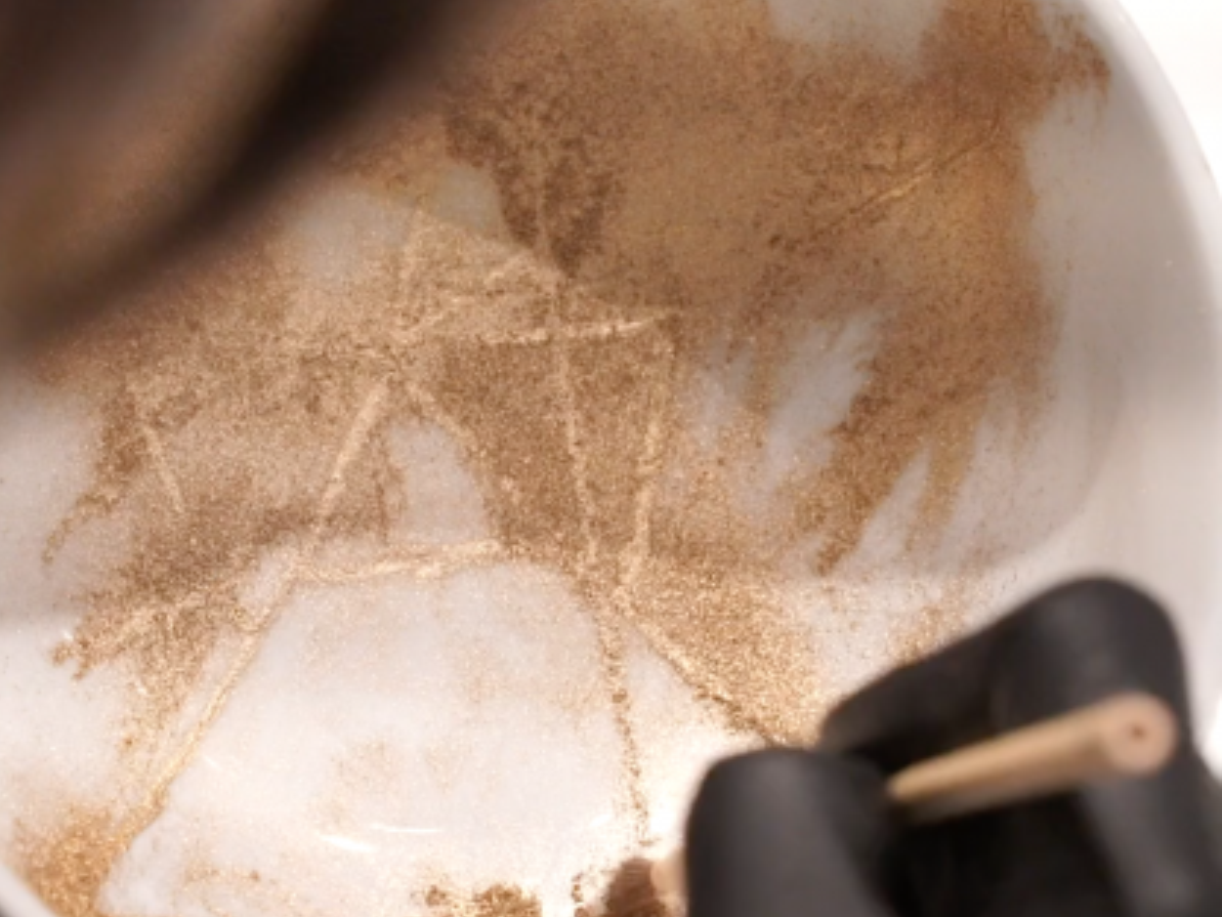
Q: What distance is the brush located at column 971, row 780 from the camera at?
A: 29.5 centimetres or so.
